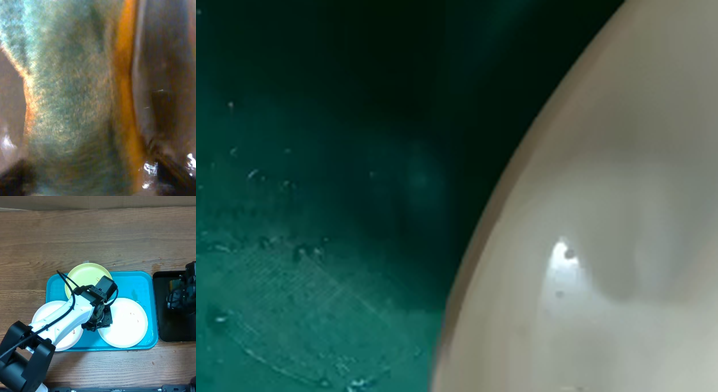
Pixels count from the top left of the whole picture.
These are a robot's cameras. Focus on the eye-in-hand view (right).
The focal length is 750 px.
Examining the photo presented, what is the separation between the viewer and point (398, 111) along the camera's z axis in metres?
0.096

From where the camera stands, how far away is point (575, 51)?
91 millimetres

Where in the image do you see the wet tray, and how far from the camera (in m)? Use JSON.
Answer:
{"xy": [217, 152], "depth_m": 0.098}

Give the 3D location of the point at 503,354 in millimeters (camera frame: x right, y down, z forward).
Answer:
(7, 23, 108)

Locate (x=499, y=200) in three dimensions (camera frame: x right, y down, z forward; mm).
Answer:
(6, 1, 99)

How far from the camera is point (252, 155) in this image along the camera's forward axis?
98 millimetres

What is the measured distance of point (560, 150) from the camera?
0.094 metres

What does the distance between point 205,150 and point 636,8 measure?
56 millimetres

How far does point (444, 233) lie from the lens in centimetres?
10.4

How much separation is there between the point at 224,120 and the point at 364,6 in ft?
0.076

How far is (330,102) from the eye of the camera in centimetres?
9.5

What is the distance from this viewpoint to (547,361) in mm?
109

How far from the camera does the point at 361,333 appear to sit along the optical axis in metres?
0.112

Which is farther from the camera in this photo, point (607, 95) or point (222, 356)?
point (222, 356)

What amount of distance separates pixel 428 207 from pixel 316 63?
0.024 meters

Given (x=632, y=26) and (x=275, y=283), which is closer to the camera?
(x=632, y=26)
